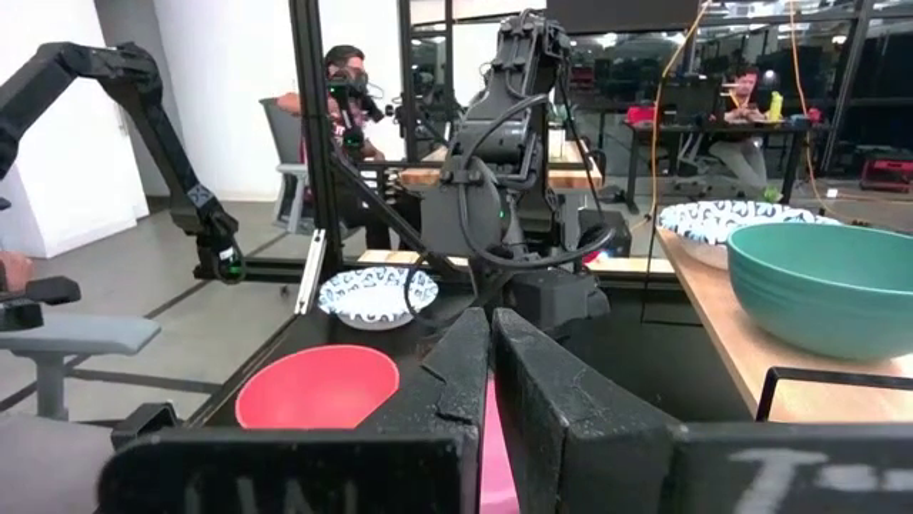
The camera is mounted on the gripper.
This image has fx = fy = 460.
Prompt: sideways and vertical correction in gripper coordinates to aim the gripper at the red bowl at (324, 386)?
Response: 15.3 centimeters to the left, 25.9 centimeters down.

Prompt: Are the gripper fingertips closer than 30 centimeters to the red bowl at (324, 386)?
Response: No.

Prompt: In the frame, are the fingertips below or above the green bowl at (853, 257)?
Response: Below.

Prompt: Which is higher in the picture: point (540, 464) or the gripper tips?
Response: The gripper tips.

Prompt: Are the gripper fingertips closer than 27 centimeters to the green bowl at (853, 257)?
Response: No.

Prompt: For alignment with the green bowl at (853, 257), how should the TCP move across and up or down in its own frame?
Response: 31.7 centimeters to the right, 7.9 centimeters down.

